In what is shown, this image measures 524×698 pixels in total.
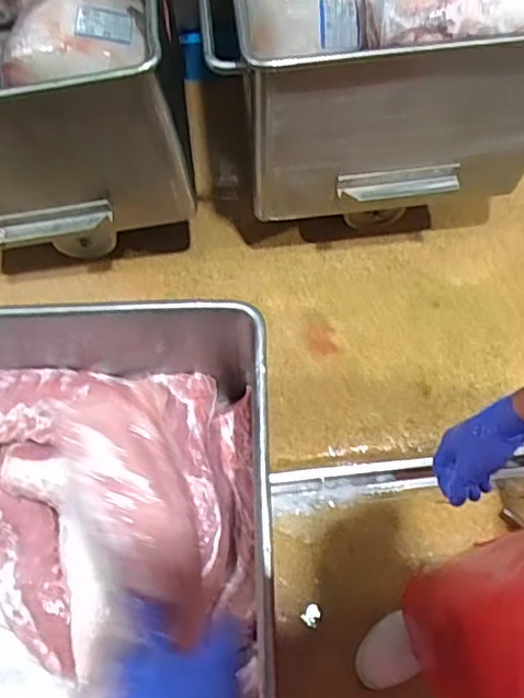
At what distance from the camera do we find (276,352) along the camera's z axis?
1585mm

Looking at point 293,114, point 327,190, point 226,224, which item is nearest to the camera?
point 293,114

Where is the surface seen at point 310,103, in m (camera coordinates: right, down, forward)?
(0.088, -0.443, 1.140)

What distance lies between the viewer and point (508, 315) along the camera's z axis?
5.236 ft

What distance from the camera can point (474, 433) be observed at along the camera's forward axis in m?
0.65

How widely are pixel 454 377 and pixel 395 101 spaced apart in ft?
2.17

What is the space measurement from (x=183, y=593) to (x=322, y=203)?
993 mm

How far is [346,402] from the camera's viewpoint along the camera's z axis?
148.0cm

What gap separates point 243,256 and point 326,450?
53.3 centimetres

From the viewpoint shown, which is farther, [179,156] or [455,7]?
[179,156]

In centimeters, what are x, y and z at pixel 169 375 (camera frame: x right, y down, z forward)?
(-15.2, 4.3, 105.0)

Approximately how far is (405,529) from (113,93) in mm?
1025

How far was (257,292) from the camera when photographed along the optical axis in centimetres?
160.1

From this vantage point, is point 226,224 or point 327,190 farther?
point 226,224

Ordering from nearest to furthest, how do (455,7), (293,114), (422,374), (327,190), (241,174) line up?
(455,7)
(293,114)
(327,190)
(422,374)
(241,174)

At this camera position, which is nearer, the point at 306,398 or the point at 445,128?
the point at 445,128

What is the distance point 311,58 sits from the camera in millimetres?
1052

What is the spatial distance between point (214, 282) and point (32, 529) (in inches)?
31.79

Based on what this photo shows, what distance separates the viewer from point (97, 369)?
1.05 metres

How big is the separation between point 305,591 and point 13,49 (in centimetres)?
116.1

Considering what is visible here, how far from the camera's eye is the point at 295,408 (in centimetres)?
147.5

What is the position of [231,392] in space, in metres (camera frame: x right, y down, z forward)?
(-0.056, 0.081, 1.195)

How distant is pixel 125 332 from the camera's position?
40.67 inches
